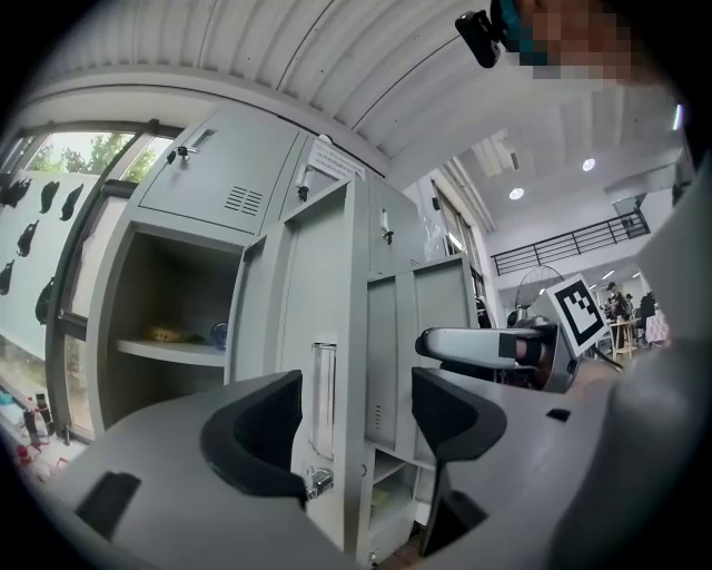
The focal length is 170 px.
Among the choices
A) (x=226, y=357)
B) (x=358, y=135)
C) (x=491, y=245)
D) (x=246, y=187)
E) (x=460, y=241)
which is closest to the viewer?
(x=226, y=357)

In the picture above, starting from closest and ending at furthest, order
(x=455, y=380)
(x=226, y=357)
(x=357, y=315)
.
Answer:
(x=455, y=380)
(x=357, y=315)
(x=226, y=357)

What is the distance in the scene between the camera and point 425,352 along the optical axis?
0.438ft

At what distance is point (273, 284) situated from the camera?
181mm

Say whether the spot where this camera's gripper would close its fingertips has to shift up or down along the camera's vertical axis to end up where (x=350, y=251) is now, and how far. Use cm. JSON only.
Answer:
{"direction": "up", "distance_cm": 8.0}

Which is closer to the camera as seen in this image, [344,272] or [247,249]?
[344,272]

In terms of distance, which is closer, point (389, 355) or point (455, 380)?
point (455, 380)

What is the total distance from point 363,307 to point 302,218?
143mm

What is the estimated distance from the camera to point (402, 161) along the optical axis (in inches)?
53.26

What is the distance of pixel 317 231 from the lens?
0.564 feet

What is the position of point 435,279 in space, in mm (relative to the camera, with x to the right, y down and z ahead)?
(164, -15, 322)

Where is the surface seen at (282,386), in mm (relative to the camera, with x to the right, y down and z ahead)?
(-32, 43, 64)

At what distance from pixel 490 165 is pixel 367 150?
4.422 m

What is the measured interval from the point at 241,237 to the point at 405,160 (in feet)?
5.443

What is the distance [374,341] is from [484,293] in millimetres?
5494

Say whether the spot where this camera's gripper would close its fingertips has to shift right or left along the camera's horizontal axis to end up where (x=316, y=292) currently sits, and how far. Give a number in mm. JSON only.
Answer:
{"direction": "left", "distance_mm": 43}

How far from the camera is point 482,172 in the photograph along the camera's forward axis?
11.127ft

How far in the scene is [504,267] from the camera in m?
4.547

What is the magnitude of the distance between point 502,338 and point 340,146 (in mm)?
1673

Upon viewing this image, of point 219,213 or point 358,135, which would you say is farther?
point 358,135

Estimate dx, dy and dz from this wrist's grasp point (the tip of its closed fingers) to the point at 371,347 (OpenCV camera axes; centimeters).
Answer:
(3.2, 9.7, 29.3)

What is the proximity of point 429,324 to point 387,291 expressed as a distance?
5.11 inches

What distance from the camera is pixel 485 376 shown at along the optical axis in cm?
13.6

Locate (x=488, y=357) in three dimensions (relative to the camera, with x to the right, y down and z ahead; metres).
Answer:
(0.103, 0.054, 0.103)

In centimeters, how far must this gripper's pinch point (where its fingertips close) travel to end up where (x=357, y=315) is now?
3.5

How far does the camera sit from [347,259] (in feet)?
0.395

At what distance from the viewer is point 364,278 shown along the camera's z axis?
0.124m
